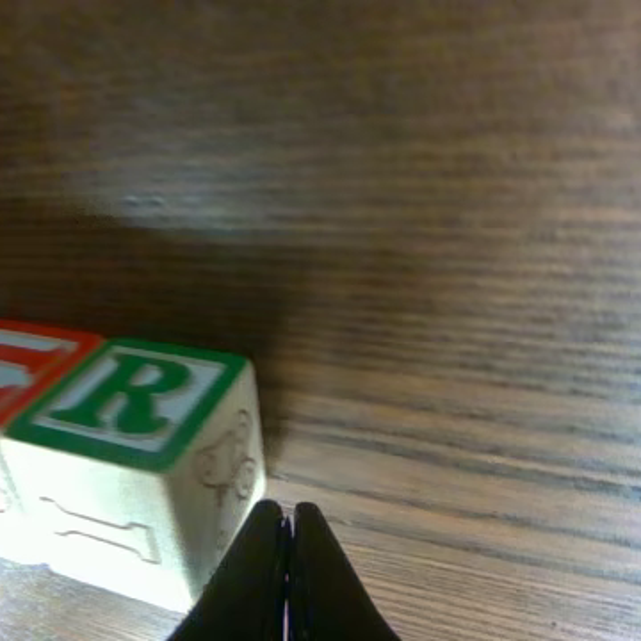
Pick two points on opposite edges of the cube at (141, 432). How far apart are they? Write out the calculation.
Real span ≈ 4.1 cm
Edge pixels: (94, 582), (170, 345)
Span in pixels = √((170 − 94)² + (582 − 345)²) = 249 px
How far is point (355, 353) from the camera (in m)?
0.092
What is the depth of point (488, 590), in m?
0.107
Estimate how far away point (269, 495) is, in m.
0.116
